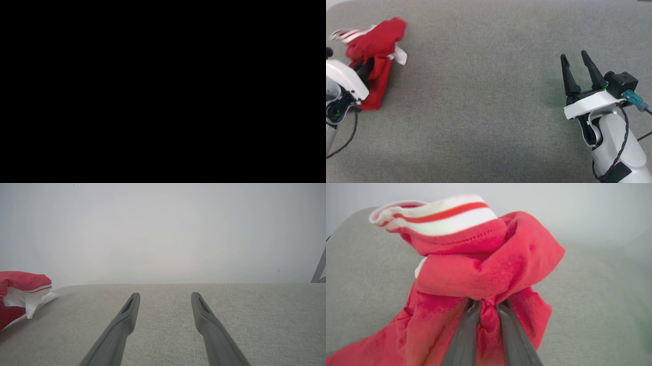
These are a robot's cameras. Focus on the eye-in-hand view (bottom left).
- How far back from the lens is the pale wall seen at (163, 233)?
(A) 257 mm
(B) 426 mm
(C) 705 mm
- B
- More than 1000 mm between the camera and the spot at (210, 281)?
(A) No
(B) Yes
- A
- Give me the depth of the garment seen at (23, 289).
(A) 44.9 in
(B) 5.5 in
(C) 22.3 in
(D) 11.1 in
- D
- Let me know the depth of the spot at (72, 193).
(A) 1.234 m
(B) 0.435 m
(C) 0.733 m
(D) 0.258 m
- B
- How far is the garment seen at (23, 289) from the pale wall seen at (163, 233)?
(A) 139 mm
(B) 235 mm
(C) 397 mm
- C
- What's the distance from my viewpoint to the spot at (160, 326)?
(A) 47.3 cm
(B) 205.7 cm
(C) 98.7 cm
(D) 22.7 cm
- D
